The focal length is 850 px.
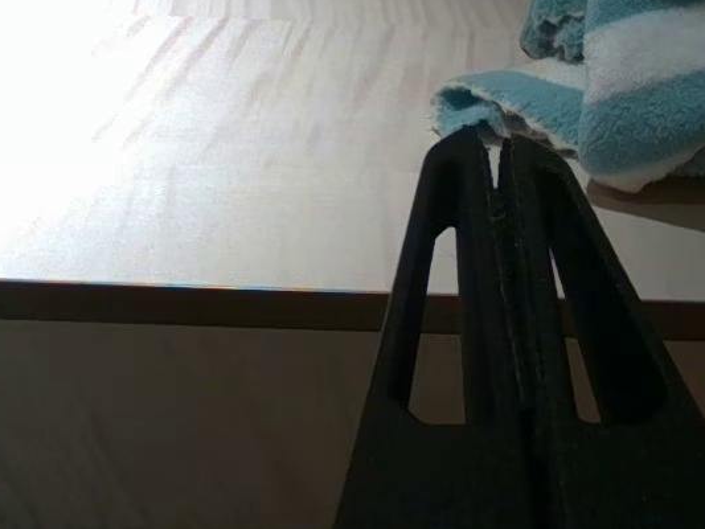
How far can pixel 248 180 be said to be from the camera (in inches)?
13.59

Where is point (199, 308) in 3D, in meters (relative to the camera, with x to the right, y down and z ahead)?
(-0.053, 0.015, 0.306)

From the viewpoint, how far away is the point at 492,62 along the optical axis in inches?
16.23

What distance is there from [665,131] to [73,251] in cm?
21.8

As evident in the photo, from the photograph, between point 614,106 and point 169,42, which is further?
point 169,42

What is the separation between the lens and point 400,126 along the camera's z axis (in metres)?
0.372

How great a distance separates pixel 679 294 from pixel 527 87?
118 millimetres

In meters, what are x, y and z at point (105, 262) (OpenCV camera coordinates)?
(-0.087, -0.001, 0.310)

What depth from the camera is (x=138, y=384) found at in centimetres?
33.3

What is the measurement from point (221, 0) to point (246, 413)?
0.779ft

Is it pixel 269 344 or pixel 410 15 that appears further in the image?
pixel 410 15

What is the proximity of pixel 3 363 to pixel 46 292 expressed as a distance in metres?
0.042

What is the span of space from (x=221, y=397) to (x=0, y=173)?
0.125 m

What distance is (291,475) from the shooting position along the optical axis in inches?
14.39

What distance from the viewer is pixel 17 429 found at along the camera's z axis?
13.92 inches

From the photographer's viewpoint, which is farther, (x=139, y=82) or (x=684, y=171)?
(x=139, y=82)

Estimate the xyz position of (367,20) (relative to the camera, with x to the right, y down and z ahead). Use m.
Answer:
(0.007, -0.130, 0.447)

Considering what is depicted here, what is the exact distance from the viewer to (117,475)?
0.371 m

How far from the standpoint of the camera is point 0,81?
40.1 cm

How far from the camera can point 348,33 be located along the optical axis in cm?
43.7

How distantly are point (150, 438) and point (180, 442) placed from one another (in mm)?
12
